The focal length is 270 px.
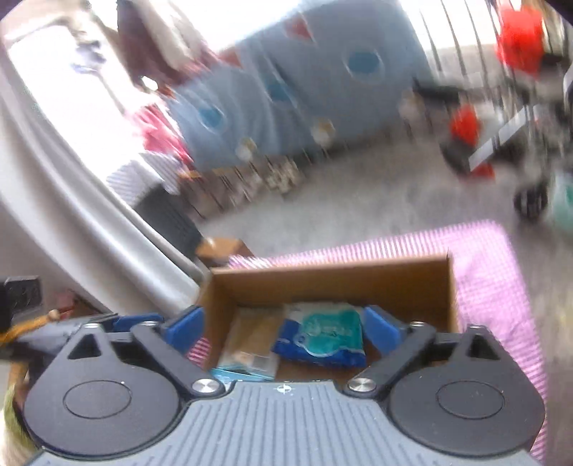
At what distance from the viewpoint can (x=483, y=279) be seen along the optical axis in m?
0.311

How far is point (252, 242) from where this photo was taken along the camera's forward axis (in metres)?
1.483

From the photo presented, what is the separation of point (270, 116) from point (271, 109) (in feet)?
0.172

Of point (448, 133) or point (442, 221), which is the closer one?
point (442, 221)

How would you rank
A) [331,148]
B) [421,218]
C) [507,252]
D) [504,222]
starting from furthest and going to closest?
[331,148] > [421,218] > [504,222] > [507,252]

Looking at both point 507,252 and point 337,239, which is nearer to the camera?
point 507,252

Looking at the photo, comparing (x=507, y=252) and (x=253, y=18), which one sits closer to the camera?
(x=507, y=252)

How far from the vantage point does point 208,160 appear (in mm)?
1875

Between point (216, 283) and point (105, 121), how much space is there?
6.541 feet

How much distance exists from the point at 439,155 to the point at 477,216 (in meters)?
0.513

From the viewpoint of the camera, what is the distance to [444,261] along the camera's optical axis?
10.29 inches

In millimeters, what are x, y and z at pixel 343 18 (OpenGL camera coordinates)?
(289, 1142, -960)

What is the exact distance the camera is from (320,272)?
0.337 m

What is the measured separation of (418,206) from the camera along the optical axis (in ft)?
3.550

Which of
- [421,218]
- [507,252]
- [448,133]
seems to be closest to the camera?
[507,252]

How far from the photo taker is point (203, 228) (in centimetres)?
191.4

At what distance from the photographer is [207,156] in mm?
1852

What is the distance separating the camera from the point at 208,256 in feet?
4.130

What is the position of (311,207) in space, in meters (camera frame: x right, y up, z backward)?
(0.136, 0.207, -1.455)

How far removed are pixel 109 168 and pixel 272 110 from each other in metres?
1.013

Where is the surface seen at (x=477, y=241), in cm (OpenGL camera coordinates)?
(31.2, 0.7, -35.6)

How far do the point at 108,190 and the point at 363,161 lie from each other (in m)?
1.397

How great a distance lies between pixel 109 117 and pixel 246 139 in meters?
1.174
